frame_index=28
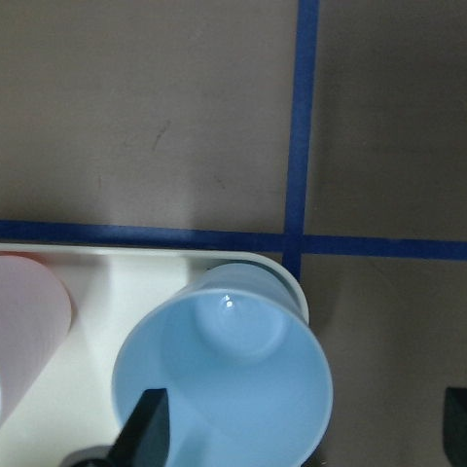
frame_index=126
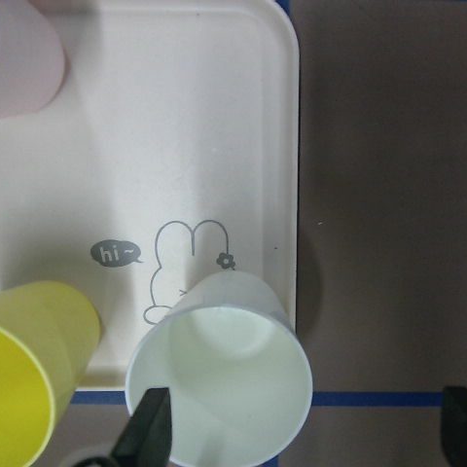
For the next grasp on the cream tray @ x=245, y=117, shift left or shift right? left
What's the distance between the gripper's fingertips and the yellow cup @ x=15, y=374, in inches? approx. 6.6 inches
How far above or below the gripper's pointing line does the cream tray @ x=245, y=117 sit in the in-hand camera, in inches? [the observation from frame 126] up 4.4 inches
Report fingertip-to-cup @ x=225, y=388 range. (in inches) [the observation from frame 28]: approx. 2.8 inches
